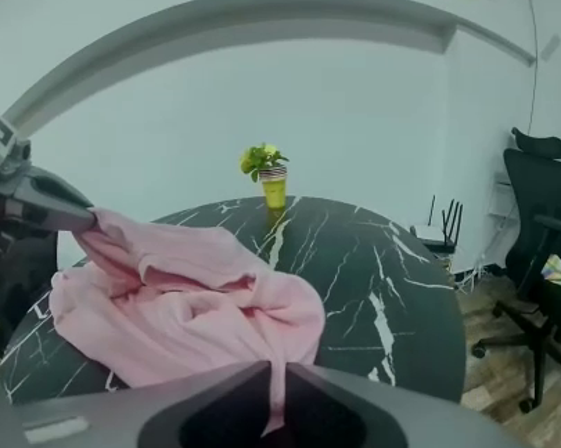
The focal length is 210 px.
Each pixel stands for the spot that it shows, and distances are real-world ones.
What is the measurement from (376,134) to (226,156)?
0.688 m

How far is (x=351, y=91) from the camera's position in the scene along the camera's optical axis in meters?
0.842

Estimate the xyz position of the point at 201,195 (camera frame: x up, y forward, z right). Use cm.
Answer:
(14.1, 96.7, -37.2)

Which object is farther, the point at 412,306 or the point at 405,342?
the point at 412,306

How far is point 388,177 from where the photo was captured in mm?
990

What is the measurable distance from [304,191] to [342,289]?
79.3 centimetres

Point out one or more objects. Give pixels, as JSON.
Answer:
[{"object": "cloth", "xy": [180, 306]}]

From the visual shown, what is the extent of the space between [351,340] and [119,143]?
1179mm

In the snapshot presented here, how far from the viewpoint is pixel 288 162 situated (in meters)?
0.944

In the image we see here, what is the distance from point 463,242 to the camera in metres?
1.036

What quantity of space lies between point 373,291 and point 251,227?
0.300 meters

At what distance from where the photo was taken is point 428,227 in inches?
39.85

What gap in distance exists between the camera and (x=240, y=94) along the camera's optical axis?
2.712ft

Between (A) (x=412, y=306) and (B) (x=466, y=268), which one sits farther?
(B) (x=466, y=268)

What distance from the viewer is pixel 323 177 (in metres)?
0.977

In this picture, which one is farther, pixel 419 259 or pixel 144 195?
pixel 144 195

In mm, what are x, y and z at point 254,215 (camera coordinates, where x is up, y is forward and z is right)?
(24, 540, -68)

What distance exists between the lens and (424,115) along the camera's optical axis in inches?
34.51
